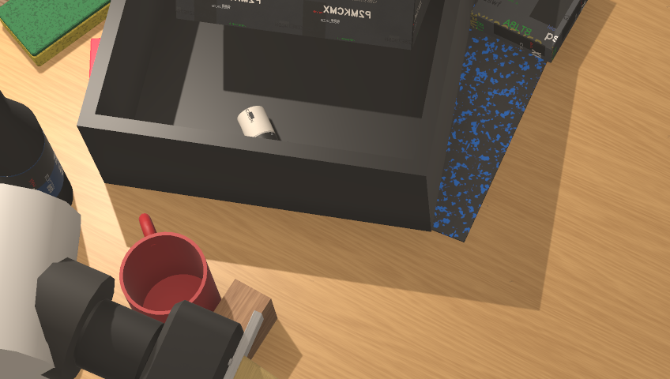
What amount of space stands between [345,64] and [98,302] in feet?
1.720

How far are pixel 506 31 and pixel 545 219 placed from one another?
0.589 ft

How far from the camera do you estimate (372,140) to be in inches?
65.68

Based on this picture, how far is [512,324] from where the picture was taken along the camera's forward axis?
62.60 inches

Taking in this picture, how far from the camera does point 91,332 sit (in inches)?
48.20

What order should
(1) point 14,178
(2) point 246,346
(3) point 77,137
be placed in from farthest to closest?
(3) point 77,137 → (1) point 14,178 → (2) point 246,346

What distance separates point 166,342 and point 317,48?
1.798ft

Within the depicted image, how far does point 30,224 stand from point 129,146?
0.364 meters

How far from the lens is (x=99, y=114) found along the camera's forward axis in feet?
5.149

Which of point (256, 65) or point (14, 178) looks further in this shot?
point (256, 65)

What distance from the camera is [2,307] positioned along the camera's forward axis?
3.941 feet

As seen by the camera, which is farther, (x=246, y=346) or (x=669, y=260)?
(x=669, y=260)

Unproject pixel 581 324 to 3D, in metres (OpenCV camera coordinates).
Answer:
(0.211, 0.116, 1.585)

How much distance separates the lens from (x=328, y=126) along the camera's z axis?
167.7 cm

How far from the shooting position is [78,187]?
167.7 cm

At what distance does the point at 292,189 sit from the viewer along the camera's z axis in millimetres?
1604

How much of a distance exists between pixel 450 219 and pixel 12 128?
391 millimetres

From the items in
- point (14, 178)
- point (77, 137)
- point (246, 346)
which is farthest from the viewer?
point (77, 137)

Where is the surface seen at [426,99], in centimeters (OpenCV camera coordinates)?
(7.6, -7.5, 155.0)

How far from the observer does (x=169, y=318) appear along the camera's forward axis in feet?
4.035

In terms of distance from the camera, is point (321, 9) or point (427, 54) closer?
point (321, 9)

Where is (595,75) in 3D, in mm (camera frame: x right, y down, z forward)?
(236, -103, 1679)

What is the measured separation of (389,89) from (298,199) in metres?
0.145
